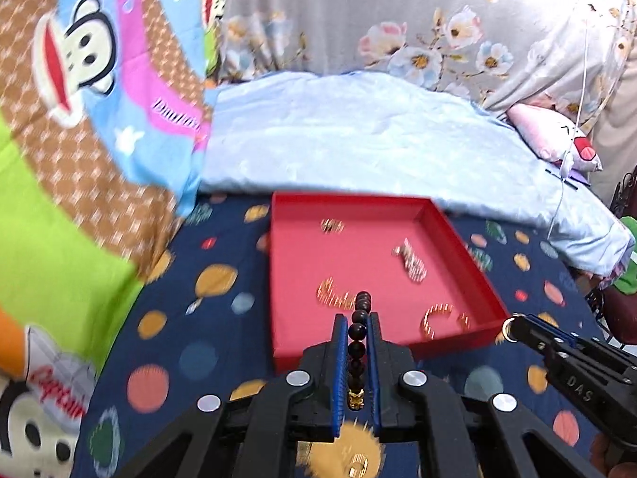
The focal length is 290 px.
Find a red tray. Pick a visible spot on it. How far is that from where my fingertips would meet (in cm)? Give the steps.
Where the fingertips would meet: at (355, 322), depth ≈ 13.1 cm
Red tray: at (359, 260), depth ≈ 38.0 cm
Forward = object depth - fingertip depth = 38.0 - 13.1 = 24.9 cm
Right of the fingertips ≈ 0.5 cm
Down from the fingertips ≈ -1.7 cm
Straight-line distance = √(forward² + right² + down²) = √(24.9² + 0.5² + (-1.7)²) = 25.0 cm
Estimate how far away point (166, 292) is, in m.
0.285
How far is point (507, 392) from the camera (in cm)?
25.8
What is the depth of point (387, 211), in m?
0.443
